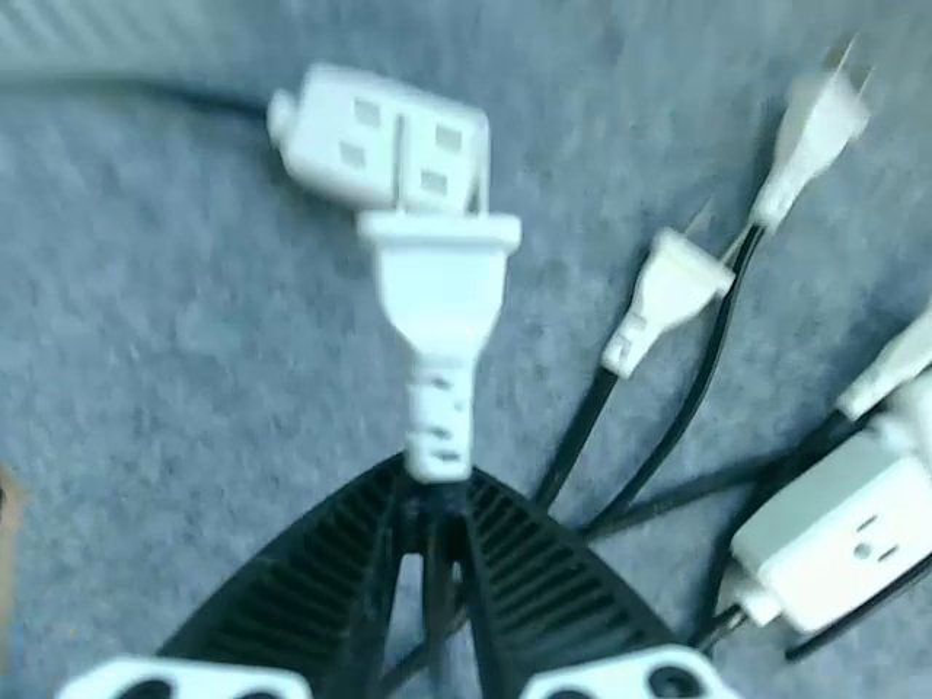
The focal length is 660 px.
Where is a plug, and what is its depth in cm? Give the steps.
Pixel: (439, 261)
Edge pixels: (431, 482), (439, 215)
Apparent size = √((439 − 431)² + (482 − 215)²) = 267 px
True size ≈ 4.5 cm
Depth = focal length × true size ÷ apparent size = 660 × 4.5 ÷ 267 = 11.1 cm
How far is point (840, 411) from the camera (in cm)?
17.9
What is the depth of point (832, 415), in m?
0.180
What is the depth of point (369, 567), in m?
0.095
